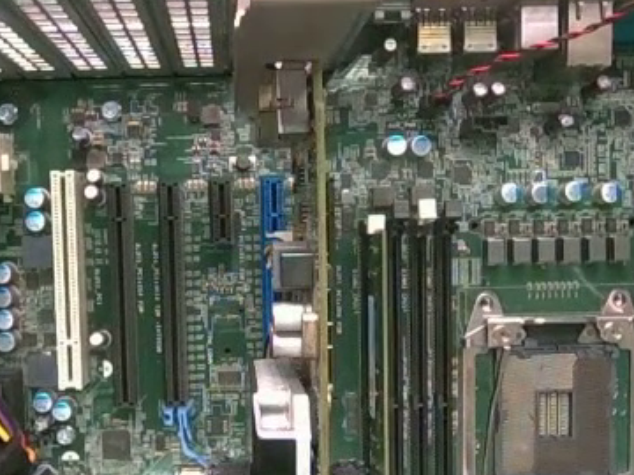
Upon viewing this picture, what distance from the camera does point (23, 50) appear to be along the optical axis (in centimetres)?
23.1

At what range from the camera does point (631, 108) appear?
301 millimetres

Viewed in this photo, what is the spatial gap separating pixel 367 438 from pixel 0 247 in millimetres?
169

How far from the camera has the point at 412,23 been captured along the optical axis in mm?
276

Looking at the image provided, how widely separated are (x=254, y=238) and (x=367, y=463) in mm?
104

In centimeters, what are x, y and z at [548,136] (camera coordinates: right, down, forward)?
(9.4, -4.1, 29.6)

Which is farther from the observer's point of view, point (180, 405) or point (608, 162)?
point (608, 162)

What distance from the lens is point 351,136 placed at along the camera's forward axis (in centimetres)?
28.6

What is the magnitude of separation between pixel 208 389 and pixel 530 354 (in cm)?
13.4

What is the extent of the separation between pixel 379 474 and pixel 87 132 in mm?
180

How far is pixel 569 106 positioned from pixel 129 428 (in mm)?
223

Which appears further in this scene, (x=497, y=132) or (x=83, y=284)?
(x=497, y=132)

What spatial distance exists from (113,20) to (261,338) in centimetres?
13.6

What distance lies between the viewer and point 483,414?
0.292 m

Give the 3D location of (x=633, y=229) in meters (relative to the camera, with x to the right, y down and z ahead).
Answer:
(0.130, -0.003, 0.300)

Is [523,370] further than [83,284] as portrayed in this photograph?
Yes

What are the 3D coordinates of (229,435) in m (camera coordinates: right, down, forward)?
(-0.036, 0.082, 0.280)

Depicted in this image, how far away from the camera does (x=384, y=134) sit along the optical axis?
288 millimetres

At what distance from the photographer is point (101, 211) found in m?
0.272

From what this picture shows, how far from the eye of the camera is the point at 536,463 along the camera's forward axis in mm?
293

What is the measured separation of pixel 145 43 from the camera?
23.2cm
